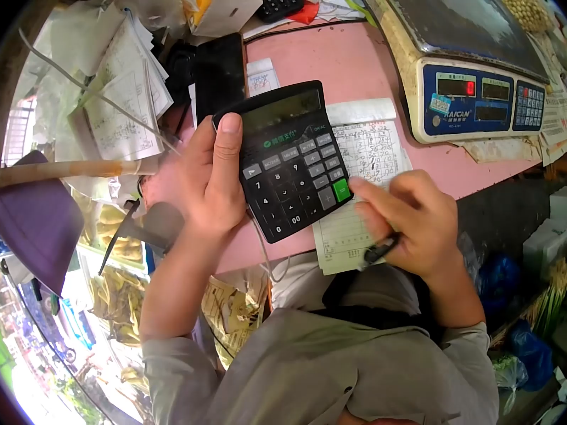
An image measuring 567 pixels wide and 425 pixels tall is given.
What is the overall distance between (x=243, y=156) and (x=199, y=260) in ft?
0.446

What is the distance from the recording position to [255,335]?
0.313 m

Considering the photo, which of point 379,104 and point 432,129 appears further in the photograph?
point 379,104

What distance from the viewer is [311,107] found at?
21.5 cm

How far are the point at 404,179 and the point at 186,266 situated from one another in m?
0.264

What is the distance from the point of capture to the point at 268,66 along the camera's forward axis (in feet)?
0.828

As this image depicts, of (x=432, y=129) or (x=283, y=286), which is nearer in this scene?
(x=432, y=129)

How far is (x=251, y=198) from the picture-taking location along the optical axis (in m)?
0.218

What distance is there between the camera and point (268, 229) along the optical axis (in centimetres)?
23.0

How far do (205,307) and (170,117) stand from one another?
70.8cm

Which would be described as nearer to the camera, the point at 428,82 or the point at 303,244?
the point at 428,82

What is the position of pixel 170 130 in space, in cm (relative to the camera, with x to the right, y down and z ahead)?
(-17.8, -12.8, 29.1)

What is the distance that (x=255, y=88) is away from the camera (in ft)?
0.851

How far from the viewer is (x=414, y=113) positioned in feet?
0.656

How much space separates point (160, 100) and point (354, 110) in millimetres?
236

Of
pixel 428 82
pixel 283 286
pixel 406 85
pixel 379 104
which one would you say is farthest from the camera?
pixel 283 286

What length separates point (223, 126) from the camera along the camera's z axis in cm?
17.5

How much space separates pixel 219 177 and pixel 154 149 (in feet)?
0.424

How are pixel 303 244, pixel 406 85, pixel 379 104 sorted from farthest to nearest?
1. pixel 303 244
2. pixel 379 104
3. pixel 406 85

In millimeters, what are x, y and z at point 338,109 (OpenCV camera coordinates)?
(65, -126, 240)

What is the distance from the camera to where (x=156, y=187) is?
12.41 inches

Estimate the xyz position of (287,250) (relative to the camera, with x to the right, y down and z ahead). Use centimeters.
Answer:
(0.6, 5.2, 29.2)

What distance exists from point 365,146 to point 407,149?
0.063m
